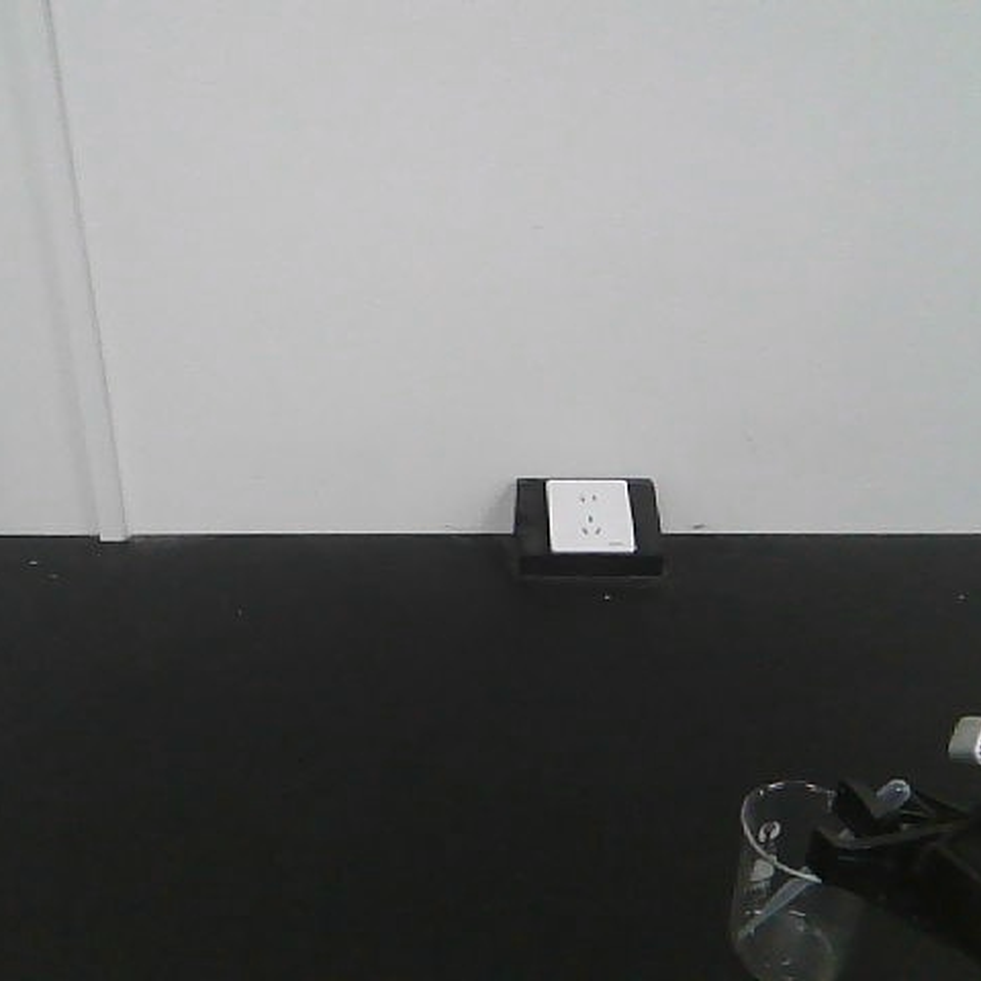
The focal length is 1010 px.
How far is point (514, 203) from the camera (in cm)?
95.8
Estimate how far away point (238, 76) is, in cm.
91.0
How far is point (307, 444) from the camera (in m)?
1.06
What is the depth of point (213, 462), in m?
1.06
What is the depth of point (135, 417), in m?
1.04
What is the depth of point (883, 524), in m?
1.11
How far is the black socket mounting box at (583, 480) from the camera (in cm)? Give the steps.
Real size ≈ 14.3 cm
Edge pixels: (516, 481), (650, 479)
Apparent size = √((650 − 516)² + (481 − 479)²) = 134 px
Depth = focal length × real size / apparent size = 1010 × 14.3 / 134 = 107.8 cm
